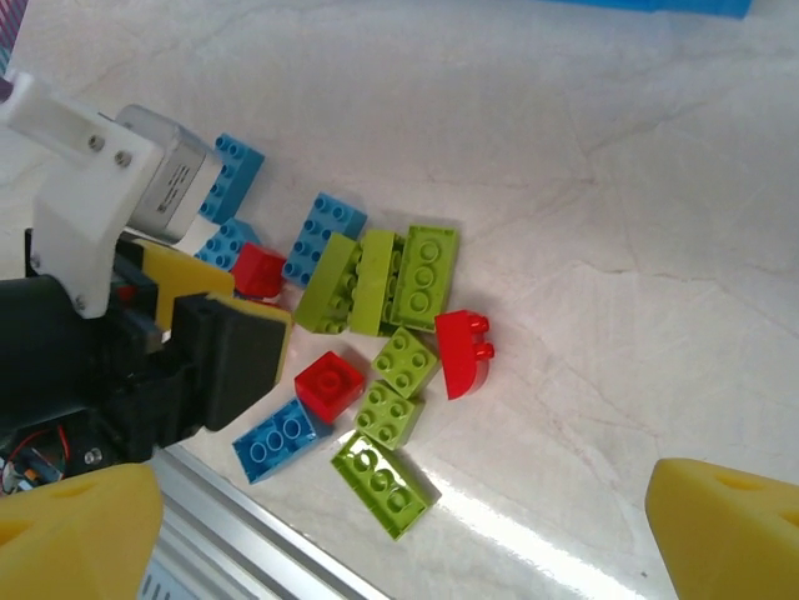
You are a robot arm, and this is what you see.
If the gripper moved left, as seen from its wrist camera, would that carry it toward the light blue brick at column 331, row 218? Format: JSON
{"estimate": "yes"}
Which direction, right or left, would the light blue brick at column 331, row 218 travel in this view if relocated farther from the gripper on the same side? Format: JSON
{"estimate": "left"}
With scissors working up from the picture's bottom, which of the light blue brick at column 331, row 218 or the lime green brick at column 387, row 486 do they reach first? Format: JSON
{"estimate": "the lime green brick"}
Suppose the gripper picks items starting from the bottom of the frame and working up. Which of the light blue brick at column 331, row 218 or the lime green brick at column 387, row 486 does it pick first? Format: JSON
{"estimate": "the lime green brick"}
